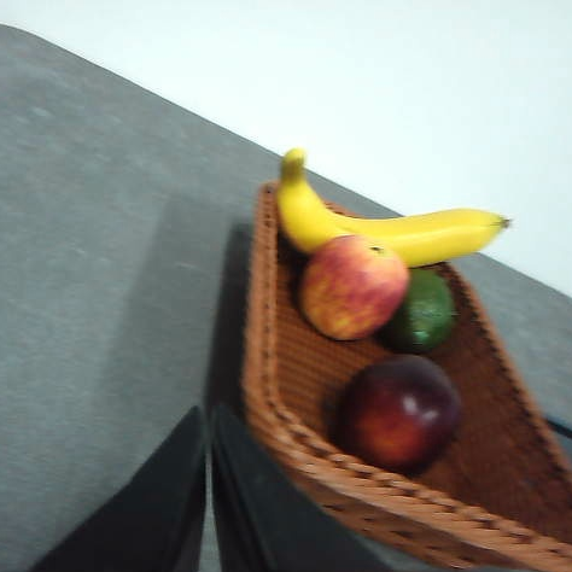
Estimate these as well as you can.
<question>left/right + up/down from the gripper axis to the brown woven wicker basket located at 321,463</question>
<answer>right: 4cm, down: 7cm</answer>
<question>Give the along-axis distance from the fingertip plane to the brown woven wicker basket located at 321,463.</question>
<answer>8cm</answer>
